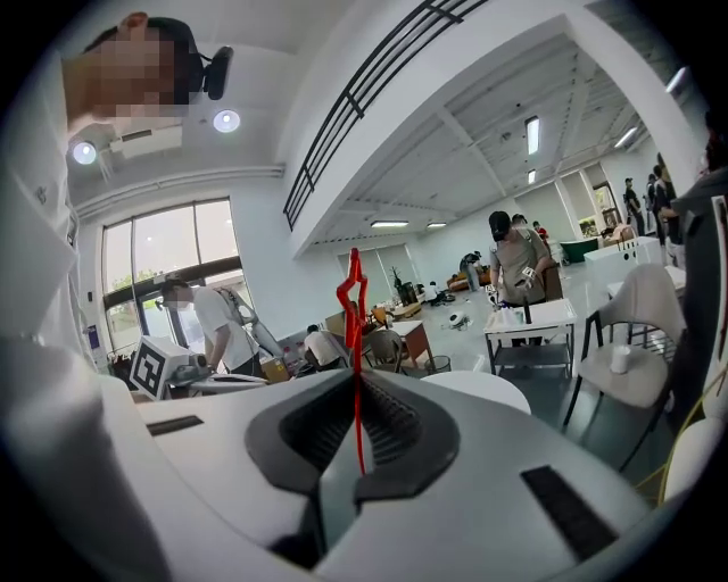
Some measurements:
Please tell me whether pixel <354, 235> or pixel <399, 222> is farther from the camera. pixel <354, 235>
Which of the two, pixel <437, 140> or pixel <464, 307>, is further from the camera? pixel <464, 307>
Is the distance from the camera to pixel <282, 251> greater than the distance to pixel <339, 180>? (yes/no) yes
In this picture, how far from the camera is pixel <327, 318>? 4.19 metres
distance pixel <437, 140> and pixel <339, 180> 1.44 metres
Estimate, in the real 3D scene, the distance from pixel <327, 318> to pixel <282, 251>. 1.98 metres
